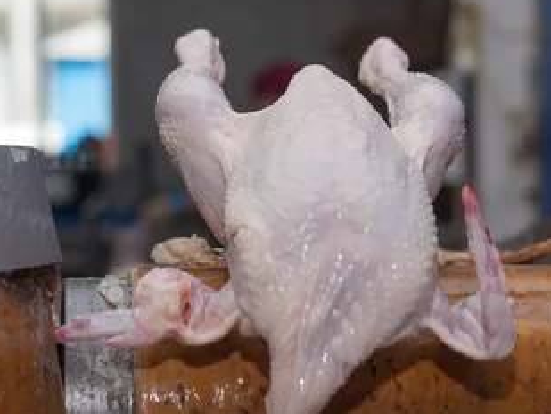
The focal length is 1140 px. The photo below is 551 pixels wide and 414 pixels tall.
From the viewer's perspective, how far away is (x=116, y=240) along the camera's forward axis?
22.3 feet

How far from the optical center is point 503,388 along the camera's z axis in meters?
1.16

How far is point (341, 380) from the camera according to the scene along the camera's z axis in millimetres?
1030

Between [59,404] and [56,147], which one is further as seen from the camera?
[56,147]

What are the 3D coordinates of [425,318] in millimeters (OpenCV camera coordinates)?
(138, 102, 1040)

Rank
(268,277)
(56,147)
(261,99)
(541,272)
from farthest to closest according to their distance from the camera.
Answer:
(56,147), (261,99), (541,272), (268,277)

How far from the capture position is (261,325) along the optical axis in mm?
1029

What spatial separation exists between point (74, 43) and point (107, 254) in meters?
3.87

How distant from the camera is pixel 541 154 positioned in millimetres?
5592

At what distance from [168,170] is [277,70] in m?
3.39

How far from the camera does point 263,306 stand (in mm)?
1021

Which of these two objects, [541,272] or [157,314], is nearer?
[157,314]

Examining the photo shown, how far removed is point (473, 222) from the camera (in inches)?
40.3

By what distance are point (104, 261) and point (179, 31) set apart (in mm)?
4054

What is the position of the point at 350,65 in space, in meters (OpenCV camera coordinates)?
(0.44, -0.83, 6.67)

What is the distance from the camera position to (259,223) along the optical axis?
1.03 m

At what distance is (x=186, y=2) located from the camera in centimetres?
1033

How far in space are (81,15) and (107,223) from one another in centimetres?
280

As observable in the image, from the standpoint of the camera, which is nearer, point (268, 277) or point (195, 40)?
point (268, 277)

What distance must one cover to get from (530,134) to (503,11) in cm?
62

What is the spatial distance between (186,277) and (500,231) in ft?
15.3

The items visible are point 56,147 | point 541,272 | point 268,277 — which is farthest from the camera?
point 56,147

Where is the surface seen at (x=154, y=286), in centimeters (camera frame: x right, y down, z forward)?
(-11, 7, 107)
